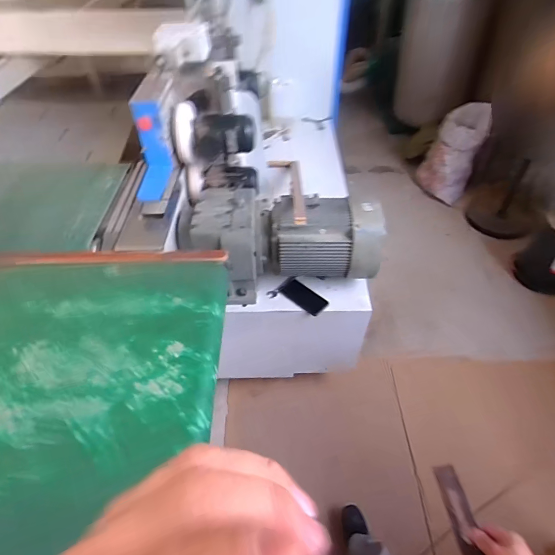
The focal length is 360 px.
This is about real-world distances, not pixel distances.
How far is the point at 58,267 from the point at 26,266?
9.2 cm

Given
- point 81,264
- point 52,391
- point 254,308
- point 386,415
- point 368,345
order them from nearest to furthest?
point 52,391, point 81,264, point 254,308, point 386,415, point 368,345

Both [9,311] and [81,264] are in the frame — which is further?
[81,264]

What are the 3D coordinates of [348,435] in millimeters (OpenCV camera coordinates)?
(361, 796, 1721)

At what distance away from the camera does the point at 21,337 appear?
2.766 ft

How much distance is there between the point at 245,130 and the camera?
1326mm

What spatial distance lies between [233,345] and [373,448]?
2.750ft

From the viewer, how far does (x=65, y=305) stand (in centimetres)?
91.7

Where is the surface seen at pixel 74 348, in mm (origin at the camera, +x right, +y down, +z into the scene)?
(-458, 165, 813)

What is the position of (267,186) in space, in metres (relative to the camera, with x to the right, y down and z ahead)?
(-0.044, -0.442, 1.820)

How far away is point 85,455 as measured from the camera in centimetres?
63.8

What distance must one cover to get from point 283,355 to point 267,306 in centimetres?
42.4

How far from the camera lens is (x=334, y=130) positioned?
2662mm

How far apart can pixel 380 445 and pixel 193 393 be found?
1.28 meters

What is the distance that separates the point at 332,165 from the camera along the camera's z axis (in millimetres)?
2240

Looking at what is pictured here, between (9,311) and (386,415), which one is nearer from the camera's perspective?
(9,311)

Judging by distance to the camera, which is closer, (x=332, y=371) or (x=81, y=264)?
(x=81, y=264)

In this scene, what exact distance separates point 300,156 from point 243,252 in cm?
146.4

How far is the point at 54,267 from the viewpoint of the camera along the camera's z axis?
101.8 centimetres

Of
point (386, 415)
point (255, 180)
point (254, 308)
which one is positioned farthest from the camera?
point (386, 415)

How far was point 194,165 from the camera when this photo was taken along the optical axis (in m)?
1.44

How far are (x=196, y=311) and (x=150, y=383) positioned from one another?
0.21m

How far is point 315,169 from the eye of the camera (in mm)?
2287
